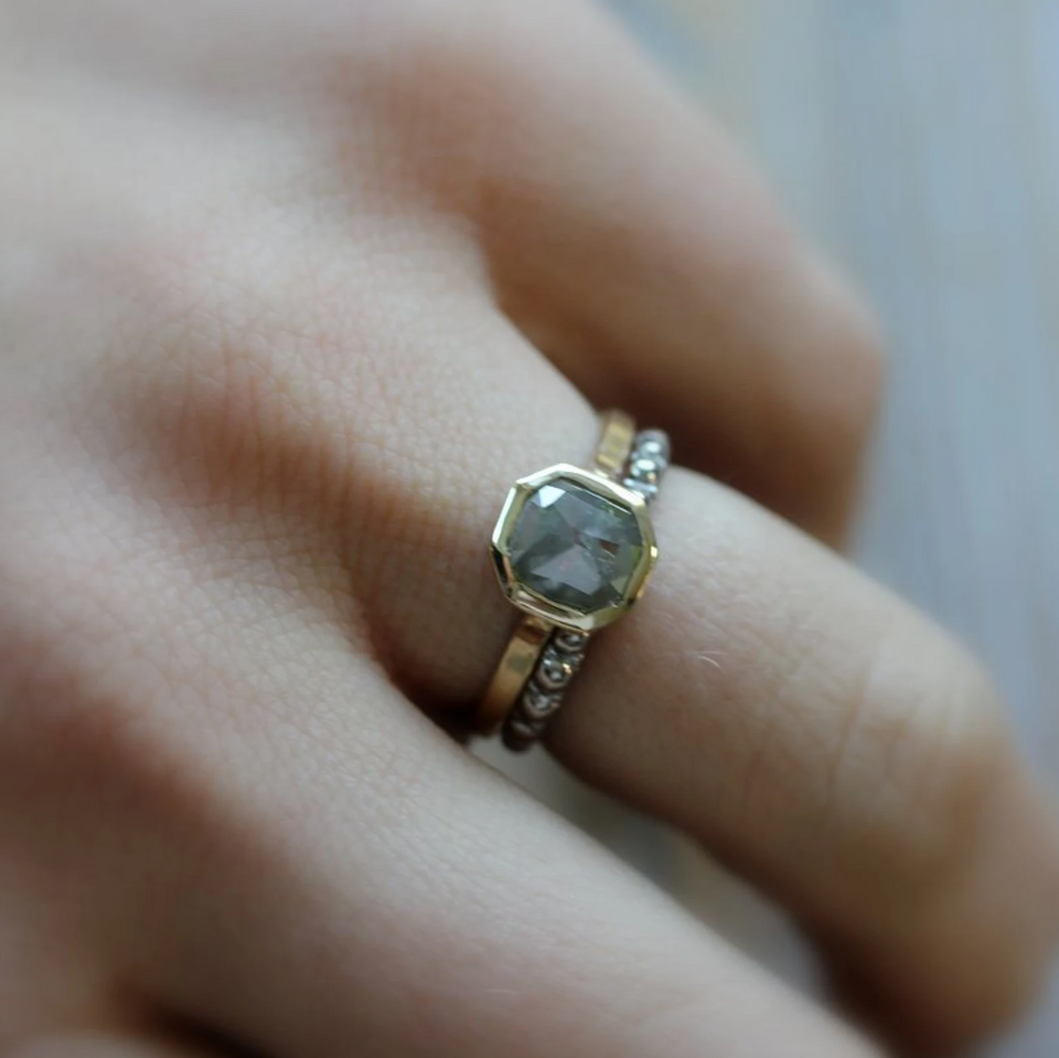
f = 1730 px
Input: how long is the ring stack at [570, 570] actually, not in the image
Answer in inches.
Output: ~0.7 in
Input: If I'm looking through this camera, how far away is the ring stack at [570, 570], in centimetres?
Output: ~9.3 cm
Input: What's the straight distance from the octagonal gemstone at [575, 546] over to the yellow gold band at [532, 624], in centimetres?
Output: ~0.5 cm
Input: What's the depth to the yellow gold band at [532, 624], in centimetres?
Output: ~9.4 cm
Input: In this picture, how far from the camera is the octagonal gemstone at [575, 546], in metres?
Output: ~0.093 m
